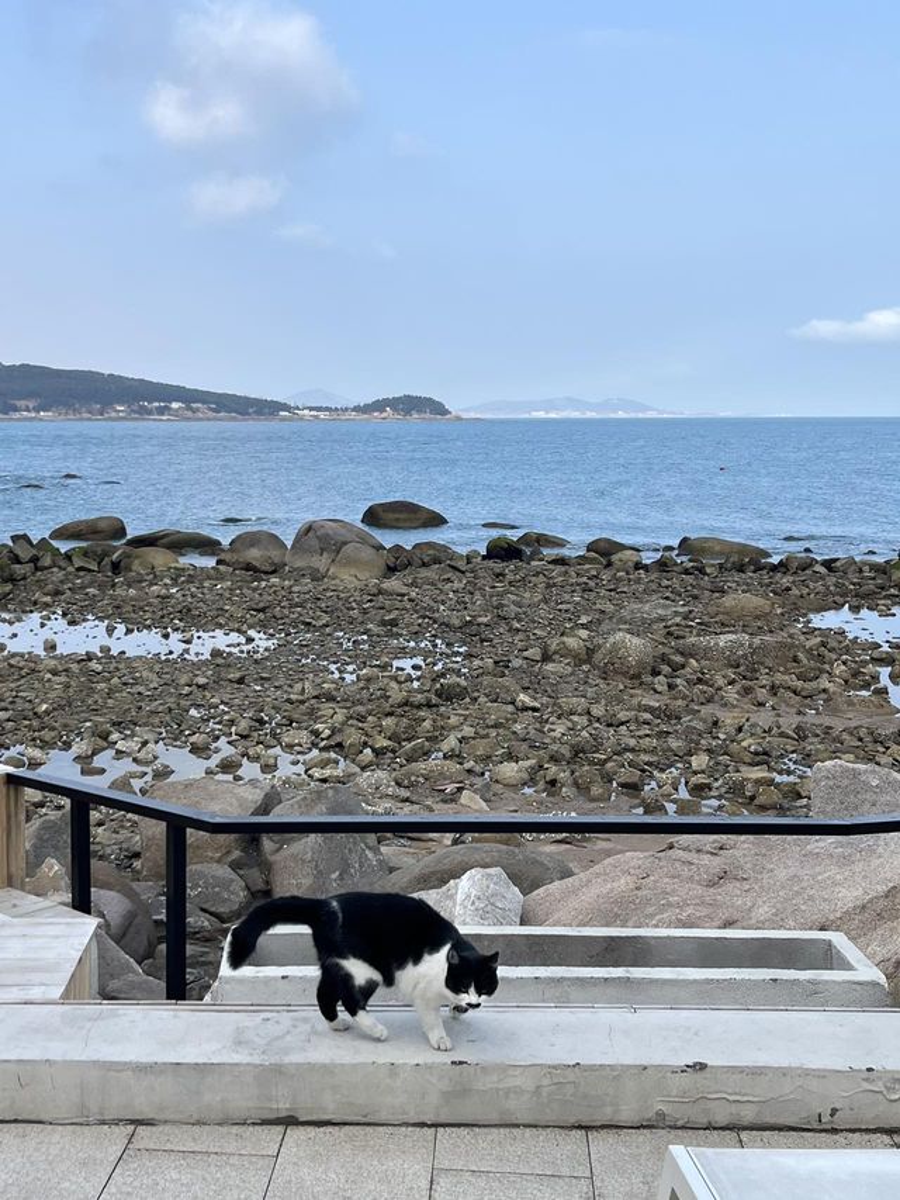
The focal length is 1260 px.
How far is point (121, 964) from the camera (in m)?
6.04
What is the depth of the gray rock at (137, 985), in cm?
582.8
